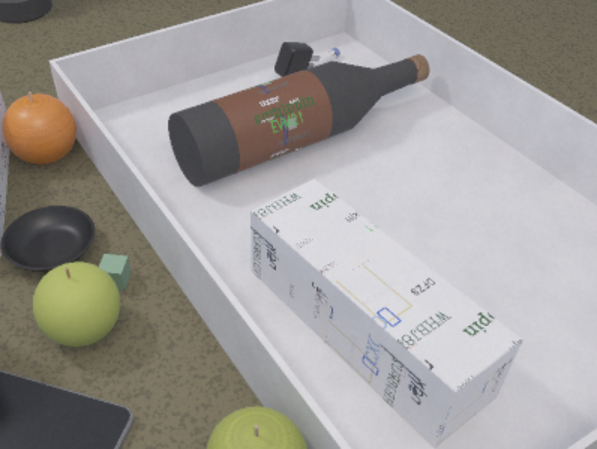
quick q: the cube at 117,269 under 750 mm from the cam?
yes

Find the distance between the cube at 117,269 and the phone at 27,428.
about 152 mm

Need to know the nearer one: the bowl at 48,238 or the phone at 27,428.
the phone

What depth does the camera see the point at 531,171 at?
about 711 mm

